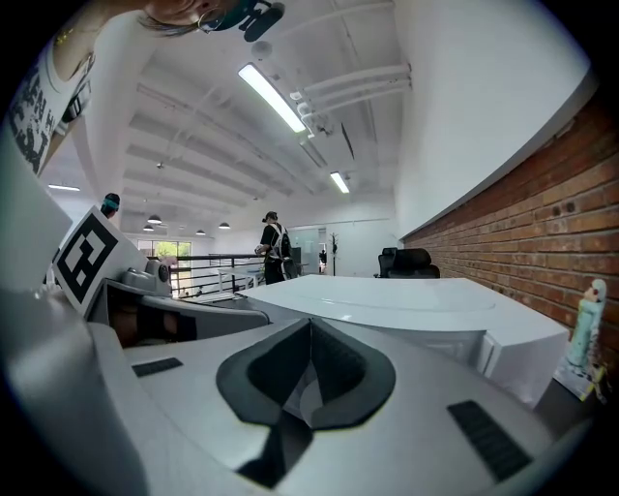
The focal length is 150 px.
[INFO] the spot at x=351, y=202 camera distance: 4.99 meters
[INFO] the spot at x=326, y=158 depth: 2.52 meters
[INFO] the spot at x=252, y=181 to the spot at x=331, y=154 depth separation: 2.15 meters
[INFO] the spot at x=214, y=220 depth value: 5.76 meters
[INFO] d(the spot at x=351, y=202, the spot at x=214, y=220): 5.86 meters
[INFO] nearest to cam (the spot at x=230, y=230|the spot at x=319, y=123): the spot at x=319, y=123
